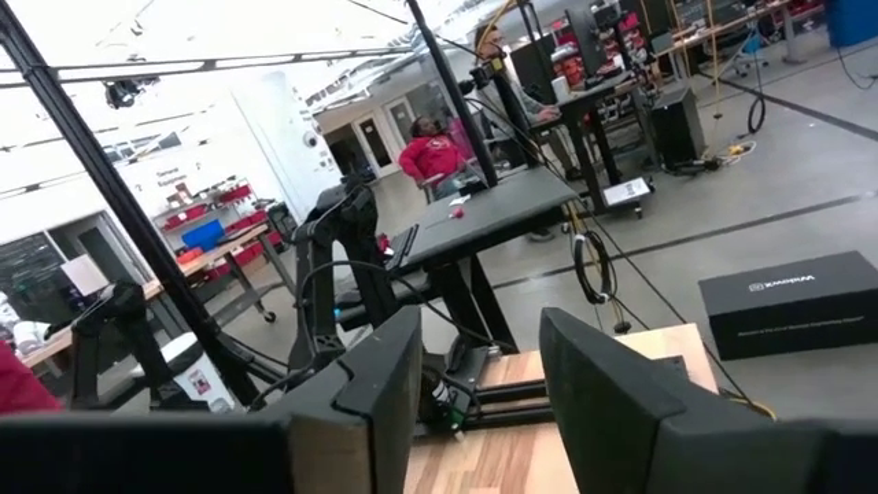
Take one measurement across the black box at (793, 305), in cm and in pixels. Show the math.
Physical size ≈ 31.6 cm
Edges: (786, 266), (801, 349)
Apparent size = √((801 - 786)² + (349 - 266)²) = 84 px
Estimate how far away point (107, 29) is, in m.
3.376
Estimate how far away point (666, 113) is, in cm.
349.8
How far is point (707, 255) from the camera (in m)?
2.374
